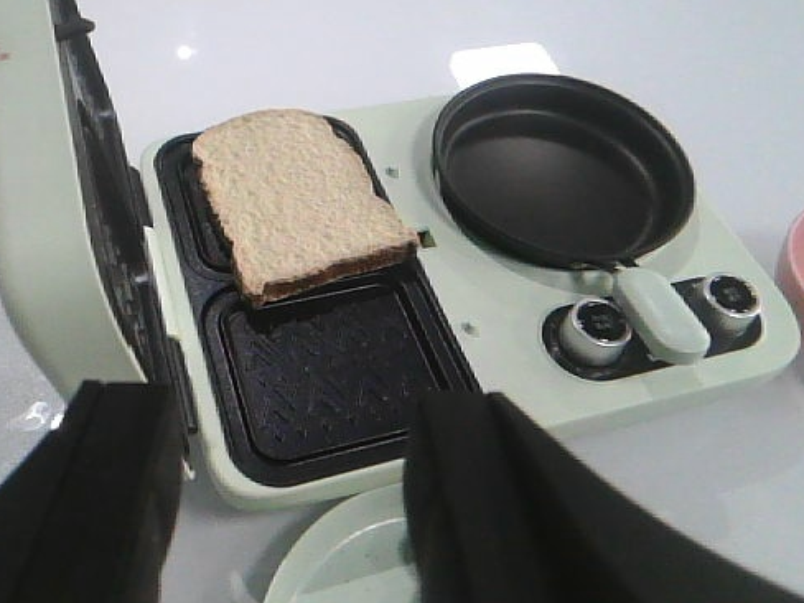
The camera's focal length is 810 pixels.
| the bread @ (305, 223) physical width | 99 mm. |
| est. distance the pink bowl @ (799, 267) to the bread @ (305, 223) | 326 mm. |
